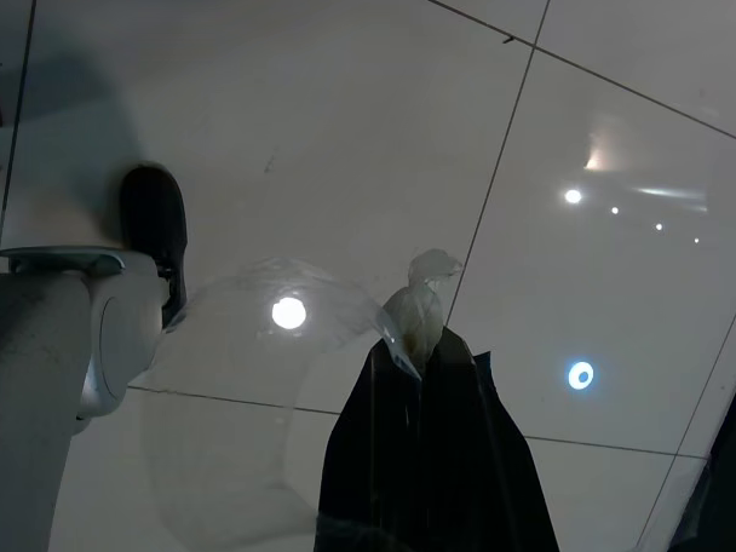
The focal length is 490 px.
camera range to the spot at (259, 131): 576 mm
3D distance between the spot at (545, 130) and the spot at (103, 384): 629 mm
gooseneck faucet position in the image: No gooseneck faucet in this image
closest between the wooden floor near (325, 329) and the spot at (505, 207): Not found
